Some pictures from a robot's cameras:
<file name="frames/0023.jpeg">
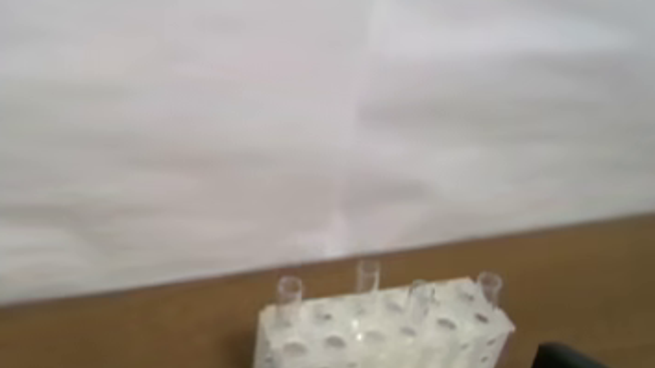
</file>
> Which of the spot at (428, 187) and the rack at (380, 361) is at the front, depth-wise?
Of the spot at (428, 187) and the rack at (380, 361), the shallower in depth is the rack at (380, 361).
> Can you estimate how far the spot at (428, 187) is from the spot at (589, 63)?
The spot at (589, 63) and the spot at (428, 187) sit about 19.0cm from each other.
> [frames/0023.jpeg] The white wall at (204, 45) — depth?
In camera coordinates, the white wall at (204, 45) has a depth of 44.5cm.
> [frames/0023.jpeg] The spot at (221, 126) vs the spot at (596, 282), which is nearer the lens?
Of the spot at (596, 282) and the spot at (221, 126), the one nearer the lens is the spot at (221, 126).
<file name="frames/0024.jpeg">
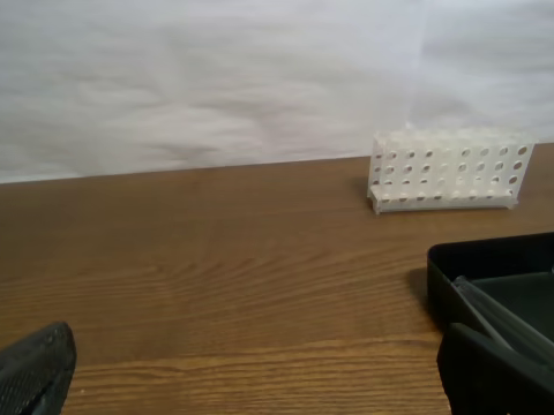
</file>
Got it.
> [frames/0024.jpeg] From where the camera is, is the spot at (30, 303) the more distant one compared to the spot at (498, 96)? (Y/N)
N
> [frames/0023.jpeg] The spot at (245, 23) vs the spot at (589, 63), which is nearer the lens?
The spot at (245, 23) and the spot at (589, 63) differ in depth, and the closer of them is the spot at (245, 23).
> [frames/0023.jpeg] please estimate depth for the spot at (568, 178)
From the lens, the spot at (568, 178) is about 69.9cm away.
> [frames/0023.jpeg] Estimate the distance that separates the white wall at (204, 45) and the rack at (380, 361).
The Euclidean distance from the white wall at (204, 45) to the rack at (380, 361) measures 26.3cm.
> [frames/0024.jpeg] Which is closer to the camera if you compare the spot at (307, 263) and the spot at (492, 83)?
For the spot at (307, 263) versus the spot at (492, 83), closer to the camera is the spot at (307, 263).
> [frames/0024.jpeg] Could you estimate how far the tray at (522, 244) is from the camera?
The range from the camera to the tray at (522, 244) is 36.2cm.
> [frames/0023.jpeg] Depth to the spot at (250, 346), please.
Measured from the camera, the spot at (250, 346) is 52.0cm away.
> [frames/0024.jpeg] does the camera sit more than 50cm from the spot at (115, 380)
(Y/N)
N
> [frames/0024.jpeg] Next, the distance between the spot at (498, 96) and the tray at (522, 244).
As the crow flies, the spot at (498, 96) to the tray at (522, 244) is 36.4cm.
